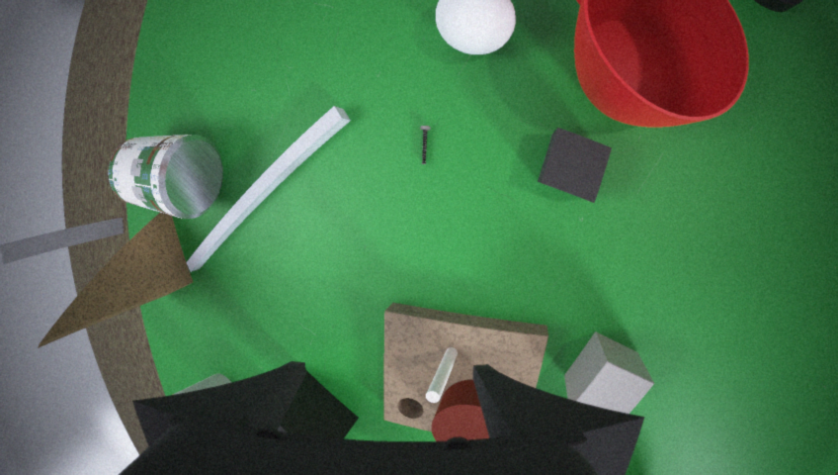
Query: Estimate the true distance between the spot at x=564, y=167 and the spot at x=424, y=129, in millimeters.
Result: 83 mm.
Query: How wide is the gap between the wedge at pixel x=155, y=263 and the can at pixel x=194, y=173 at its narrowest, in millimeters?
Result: 14 mm.
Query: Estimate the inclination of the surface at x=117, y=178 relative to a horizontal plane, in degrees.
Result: 8 deg.
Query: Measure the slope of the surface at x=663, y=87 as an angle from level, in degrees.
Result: 0 deg.
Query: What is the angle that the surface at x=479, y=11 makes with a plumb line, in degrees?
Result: 68 deg.
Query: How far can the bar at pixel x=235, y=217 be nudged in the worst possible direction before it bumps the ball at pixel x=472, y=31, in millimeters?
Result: 78 mm.
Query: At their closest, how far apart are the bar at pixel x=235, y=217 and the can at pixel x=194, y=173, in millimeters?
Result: 14 mm.
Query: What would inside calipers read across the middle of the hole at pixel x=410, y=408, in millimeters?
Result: 20 mm.
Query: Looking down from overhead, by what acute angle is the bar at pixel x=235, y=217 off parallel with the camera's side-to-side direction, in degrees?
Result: 34 deg.
